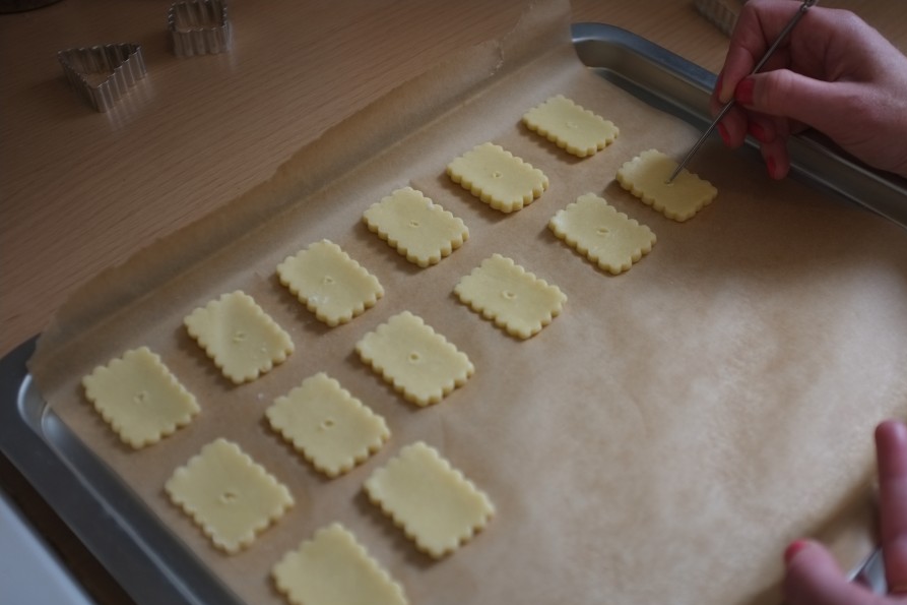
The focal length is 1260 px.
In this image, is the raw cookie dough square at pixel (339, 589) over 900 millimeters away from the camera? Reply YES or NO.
NO
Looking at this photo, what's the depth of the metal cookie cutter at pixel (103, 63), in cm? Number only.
70.3
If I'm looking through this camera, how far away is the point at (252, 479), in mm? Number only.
546
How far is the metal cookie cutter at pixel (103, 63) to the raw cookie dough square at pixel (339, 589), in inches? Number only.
13.9
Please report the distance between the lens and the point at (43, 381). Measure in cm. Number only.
56.6
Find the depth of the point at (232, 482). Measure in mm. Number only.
545
